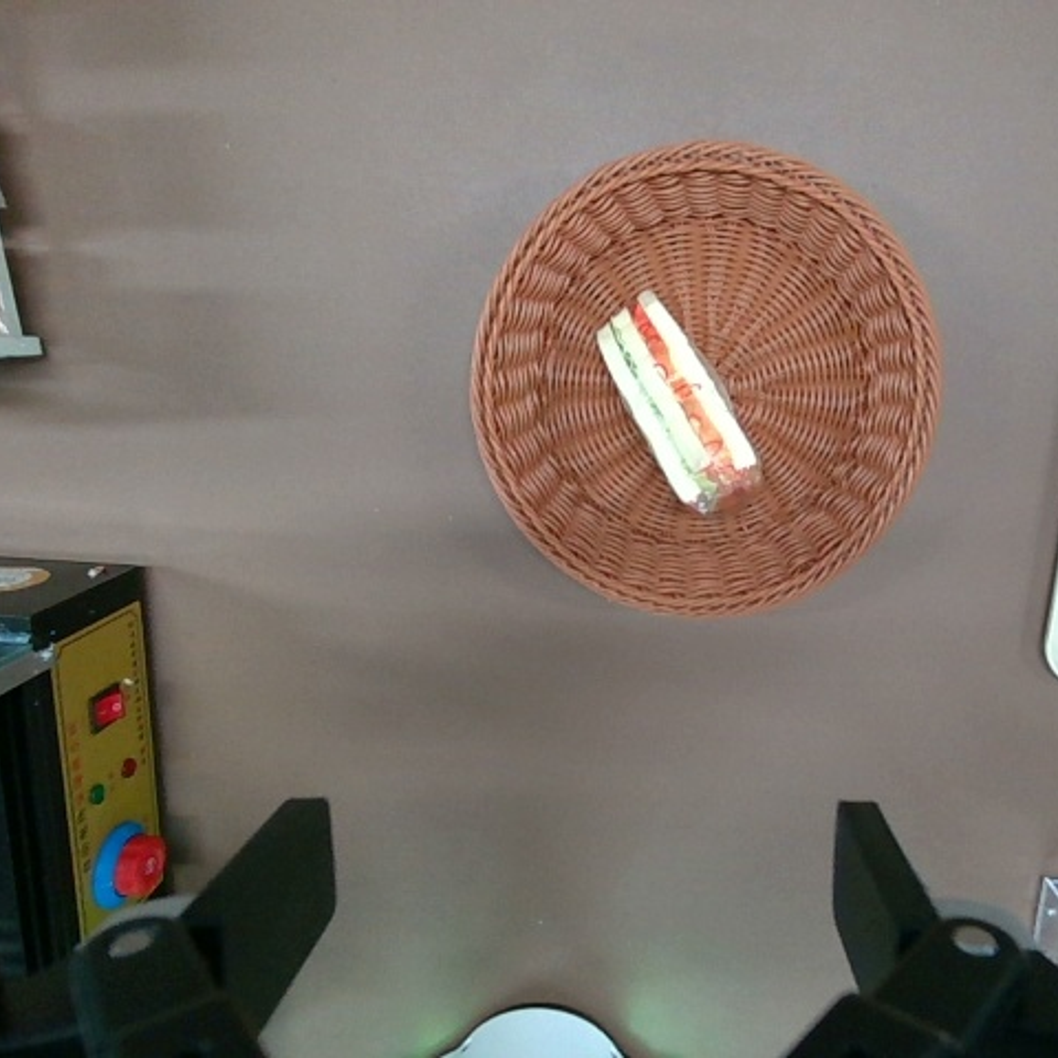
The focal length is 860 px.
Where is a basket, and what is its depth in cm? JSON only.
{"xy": [827, 285], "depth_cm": 55.9}
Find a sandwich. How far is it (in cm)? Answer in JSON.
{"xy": [677, 402], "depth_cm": 49.6}
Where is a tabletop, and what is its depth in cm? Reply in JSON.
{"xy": [274, 574], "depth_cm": 62.3}
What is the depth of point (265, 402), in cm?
59.3
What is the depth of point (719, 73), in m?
0.542
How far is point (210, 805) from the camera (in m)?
0.667
